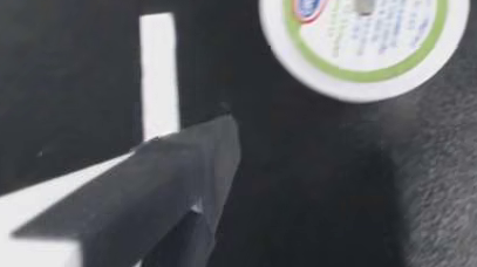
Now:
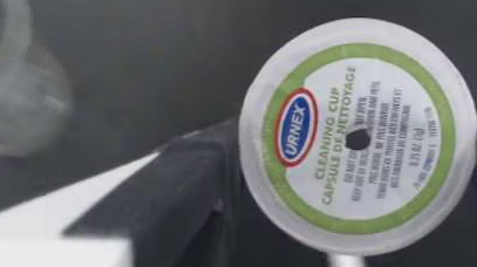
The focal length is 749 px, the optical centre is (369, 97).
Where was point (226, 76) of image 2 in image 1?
out of view
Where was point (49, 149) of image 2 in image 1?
out of view
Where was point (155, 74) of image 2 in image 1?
out of view
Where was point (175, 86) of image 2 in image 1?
out of view
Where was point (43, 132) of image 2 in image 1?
out of view
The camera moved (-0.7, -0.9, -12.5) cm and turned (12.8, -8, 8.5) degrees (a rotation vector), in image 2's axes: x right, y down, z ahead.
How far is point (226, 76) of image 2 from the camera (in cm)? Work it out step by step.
Same point in image 1: out of view, so can't triangulate
Depth by eye ≈ 37.3 cm
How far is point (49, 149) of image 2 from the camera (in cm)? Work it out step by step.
Same point in image 1: out of view, so can't triangulate
Depth by eye ≈ 37.4 cm
